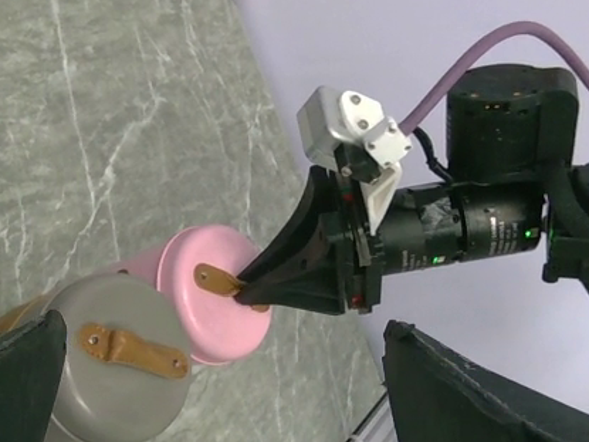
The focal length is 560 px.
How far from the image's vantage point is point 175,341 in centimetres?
35.6

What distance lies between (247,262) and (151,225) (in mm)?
195

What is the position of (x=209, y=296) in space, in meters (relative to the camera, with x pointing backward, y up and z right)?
(-0.397, -0.055, -0.062)

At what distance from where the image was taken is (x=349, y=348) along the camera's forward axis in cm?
84.1

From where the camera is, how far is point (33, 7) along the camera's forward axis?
1.817 feet

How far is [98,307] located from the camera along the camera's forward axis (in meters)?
0.32

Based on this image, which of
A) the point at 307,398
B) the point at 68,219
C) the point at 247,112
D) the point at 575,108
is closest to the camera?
the point at 575,108

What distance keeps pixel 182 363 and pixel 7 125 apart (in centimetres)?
29.1

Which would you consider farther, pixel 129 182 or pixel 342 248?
pixel 129 182

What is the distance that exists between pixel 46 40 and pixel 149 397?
0.40 meters

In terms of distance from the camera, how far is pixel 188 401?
0.56 meters

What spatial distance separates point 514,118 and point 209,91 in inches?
19.85

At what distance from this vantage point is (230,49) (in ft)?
2.72

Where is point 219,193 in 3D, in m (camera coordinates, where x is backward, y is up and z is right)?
(-0.703, 0.033, -0.096)

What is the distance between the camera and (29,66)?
52.8 cm

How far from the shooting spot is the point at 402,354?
0.435ft

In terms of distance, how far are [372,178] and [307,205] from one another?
0.226 ft

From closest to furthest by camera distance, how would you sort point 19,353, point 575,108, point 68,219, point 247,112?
1. point 19,353
2. point 575,108
3. point 68,219
4. point 247,112

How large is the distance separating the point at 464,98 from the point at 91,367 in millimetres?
259

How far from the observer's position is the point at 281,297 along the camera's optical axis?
40.6cm

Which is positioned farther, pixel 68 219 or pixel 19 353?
pixel 68 219

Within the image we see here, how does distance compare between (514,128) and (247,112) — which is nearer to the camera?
(514,128)

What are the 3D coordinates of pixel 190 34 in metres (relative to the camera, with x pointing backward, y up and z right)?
(-0.757, 0.249, -0.140)
